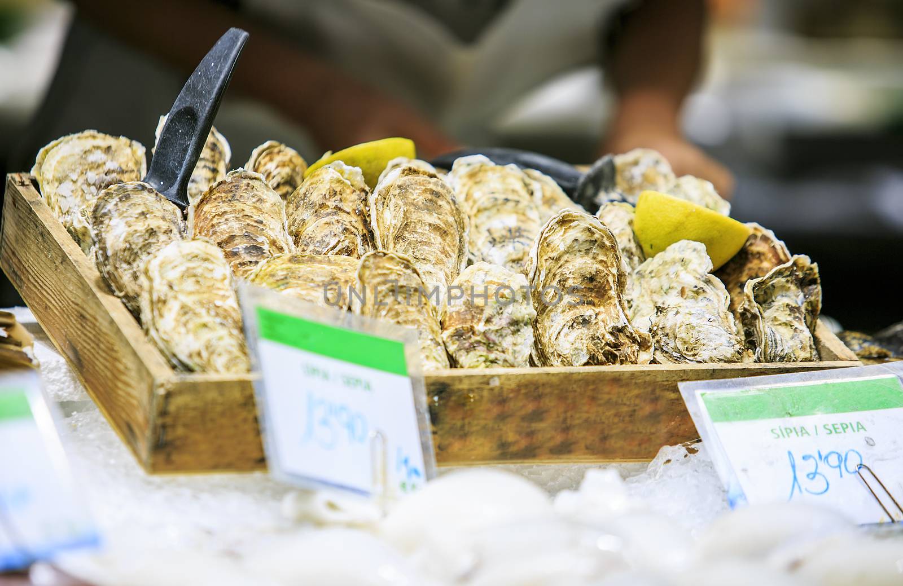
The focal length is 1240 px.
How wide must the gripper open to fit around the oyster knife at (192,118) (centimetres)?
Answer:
Approximately 2.7 centimetres.
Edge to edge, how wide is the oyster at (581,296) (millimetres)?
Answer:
55 millimetres, roughly.
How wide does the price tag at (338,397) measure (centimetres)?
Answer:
It's about 9.6 centimetres across.
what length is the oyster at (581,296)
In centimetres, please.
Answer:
About 9.5 centimetres.
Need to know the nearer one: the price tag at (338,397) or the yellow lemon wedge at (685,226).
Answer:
The price tag is in front.
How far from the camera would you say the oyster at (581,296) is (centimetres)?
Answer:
Its depth is about 74.8 centimetres.
